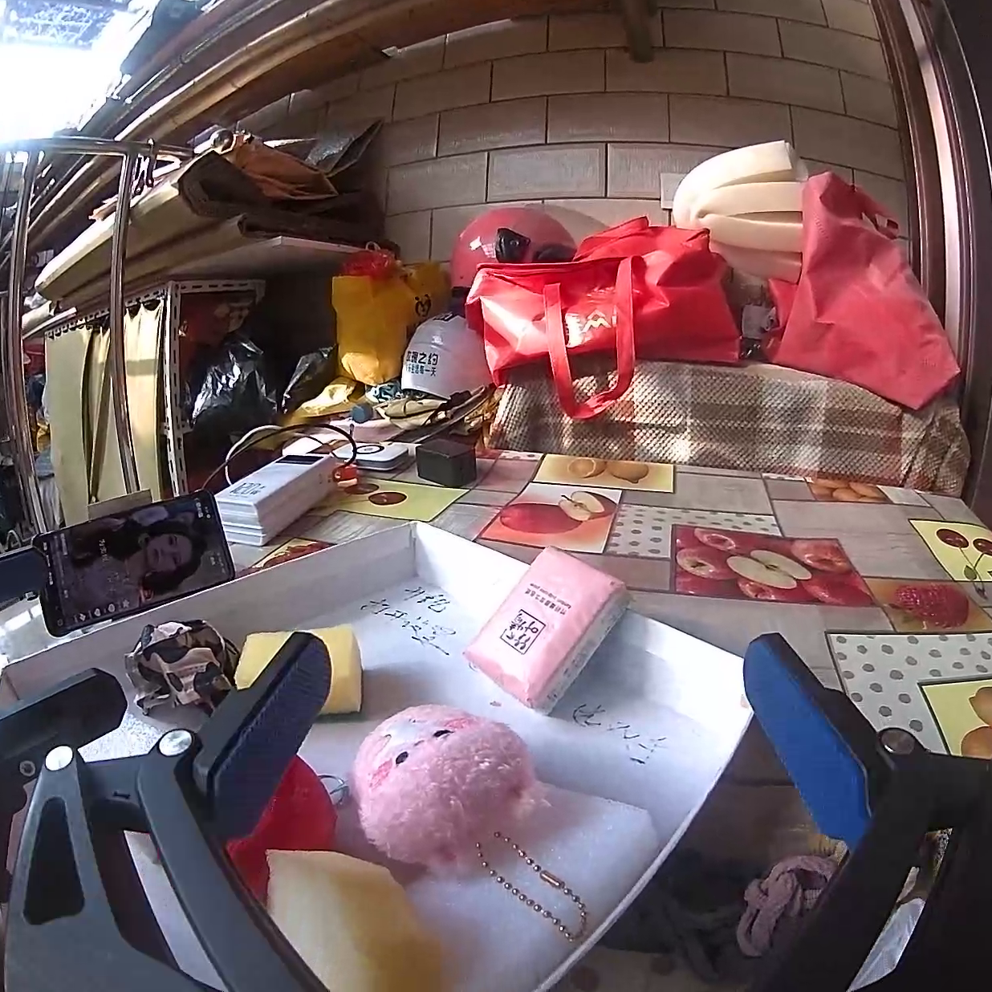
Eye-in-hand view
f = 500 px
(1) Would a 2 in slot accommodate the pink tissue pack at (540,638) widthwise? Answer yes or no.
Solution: No.
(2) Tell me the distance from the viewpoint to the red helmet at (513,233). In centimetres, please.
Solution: Around 78.8 cm.
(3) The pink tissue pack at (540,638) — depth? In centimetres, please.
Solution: 22.0 cm from the camera.
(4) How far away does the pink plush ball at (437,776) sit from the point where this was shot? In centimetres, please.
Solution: That's 12.9 cm.
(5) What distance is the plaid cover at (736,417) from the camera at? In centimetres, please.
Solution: Looks like 66.0 cm.
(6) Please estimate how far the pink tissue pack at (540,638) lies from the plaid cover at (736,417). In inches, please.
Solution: Best guess: 21.7 in.
